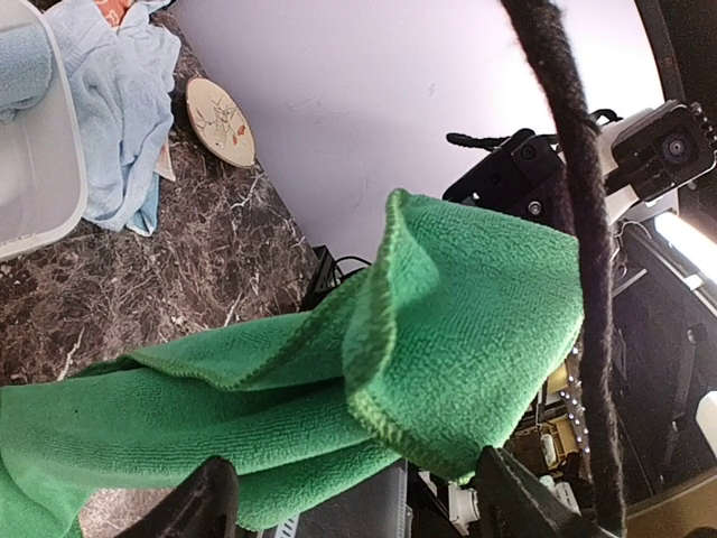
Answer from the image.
**Question:** i need the depth for the green towel at (x=469, y=336)
Reply in plain English.
**Answer:** Measured from the camera, the green towel at (x=469, y=336) is 9.3 centimetres away.

**Question:** How far is the point at (x=128, y=212) from where the picture was taken? Reply in plain English.
**Answer:** The point at (x=128, y=212) is at a depth of 37.2 centimetres.

**Question:** Tell me how far into the scene the point at (x=142, y=343) sits, measured from the camera. Reply in plain English.
**Answer:** Relative to the camera, the point at (x=142, y=343) sits at a depth of 35.9 centimetres.

**Question:** What depth would a depth sensor at the camera report for the point at (x=75, y=521)? Reply in plain English.
**Answer:** The distance between the lens and the point at (x=75, y=521) is 19.8 centimetres.

**Question:** how far away is the point at (x=326, y=432) from the camera in this shot
Reply in plain English.
**Answer:** The camera sees the point at (x=326, y=432) at a depth of 10.6 centimetres.

